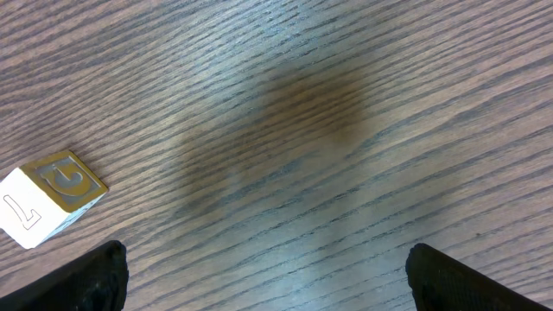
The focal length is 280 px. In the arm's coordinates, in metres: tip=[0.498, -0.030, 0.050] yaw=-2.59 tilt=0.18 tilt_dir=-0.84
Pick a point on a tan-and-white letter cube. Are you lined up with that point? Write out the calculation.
Tan-and-white letter cube: pixel (50, 189)
Going straight down, the gripper lands at: (277, 196)
Gap right in the picture ≈ -0.101 m
Gap up in the picture ≈ 0.012 m
Picture right, in the arm's axes = (cos(yaw), sin(yaw)) = (cos(-2.59), sin(-2.59)) = (-0.852, -0.524)
Picture up, in the arm's axes = (-sin(yaw), cos(yaw)) = (0.524, -0.852)
Move = gap right · picture right + gap up · picture up = -0.101 · (-0.852, -0.524) + 0.012 · (0.524, -0.852) = (0.092, 0.043) m
Target = tip + move = (0.498, -0.030) + (0.092, 0.043) = (0.590, 0.013) m
Distance to move = √(0.092² + 0.043²) = 0.102 m
Lined up (within 0.02 m)? 0.102 ≥ 0.02, so no
